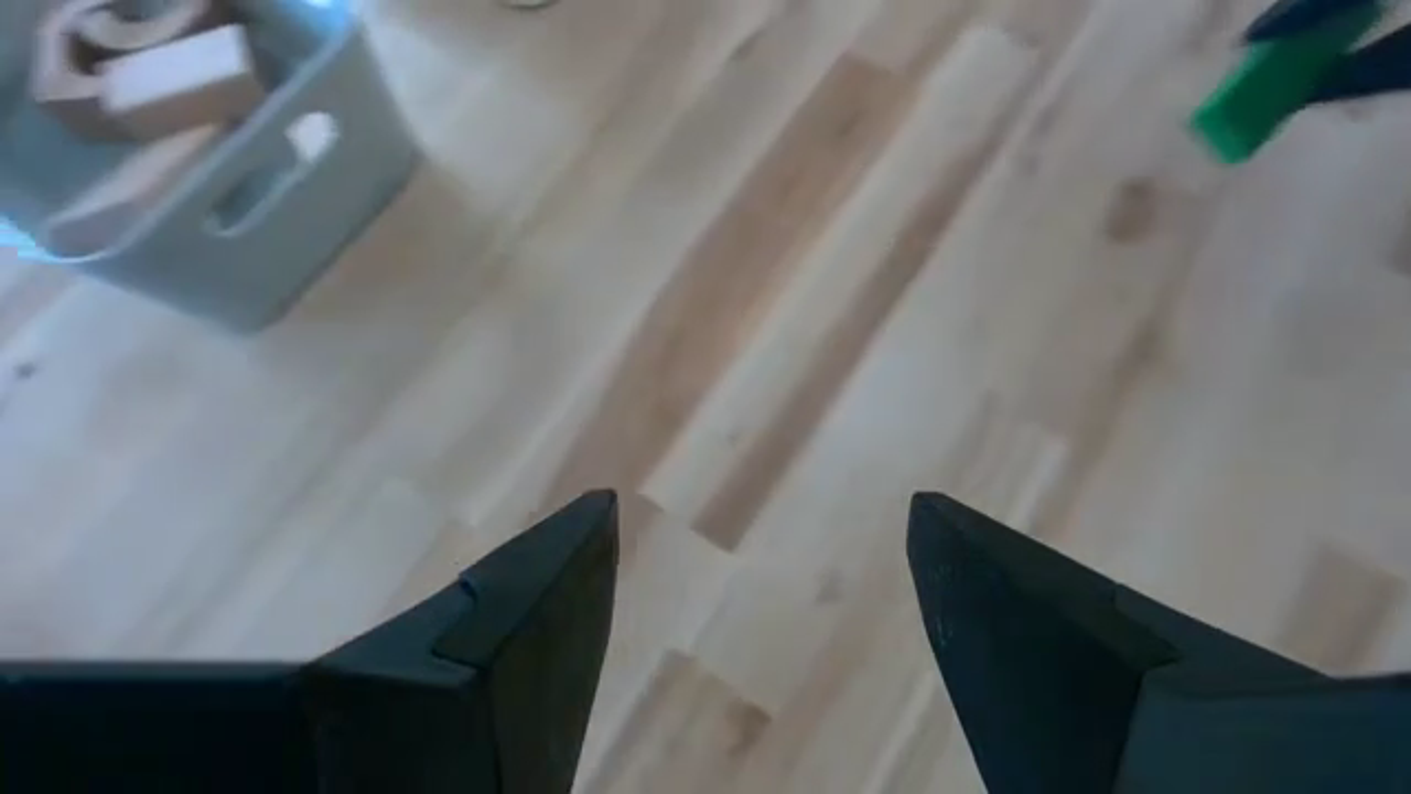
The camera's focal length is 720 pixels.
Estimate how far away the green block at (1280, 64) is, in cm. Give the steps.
Actual size ~ 2.7 cm
Opposite edges: (1256, 44), (1311, 91)
Size in pixels = sqrt((1311 - 1256)**2 + (91 - 44)**2) = 72 px
Depth = focal length * actual size / size in pixels = 720 * 2.7 / 72 = 27.0 cm
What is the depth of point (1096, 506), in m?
0.278
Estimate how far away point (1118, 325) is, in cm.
30.0
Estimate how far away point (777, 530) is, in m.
0.279
